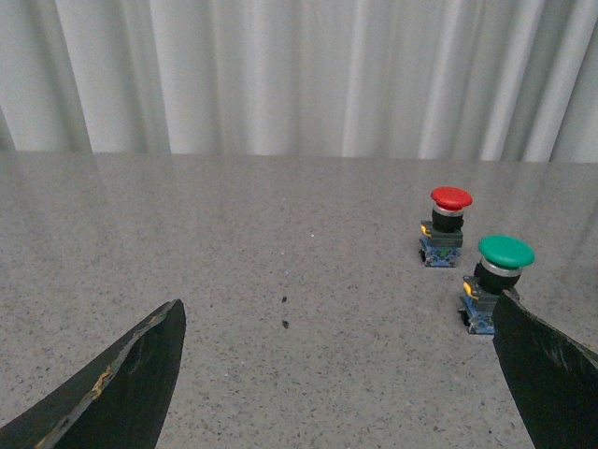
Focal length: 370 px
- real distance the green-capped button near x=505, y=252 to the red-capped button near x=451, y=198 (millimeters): 92
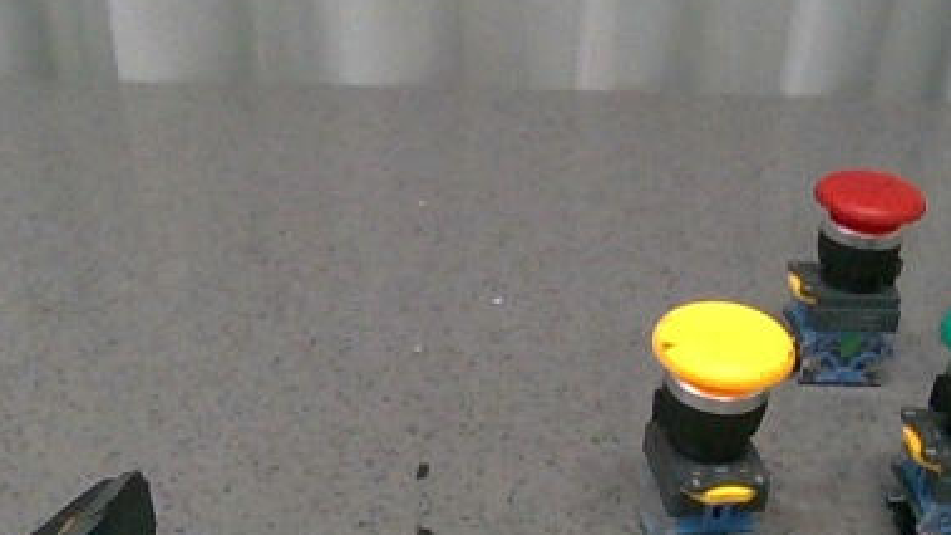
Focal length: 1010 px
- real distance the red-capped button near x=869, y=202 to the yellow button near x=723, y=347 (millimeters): 121
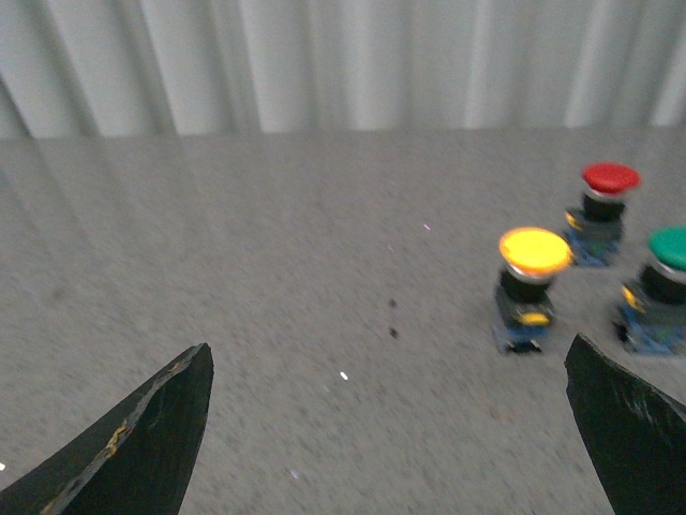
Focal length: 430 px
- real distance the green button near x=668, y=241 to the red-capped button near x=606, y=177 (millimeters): 87
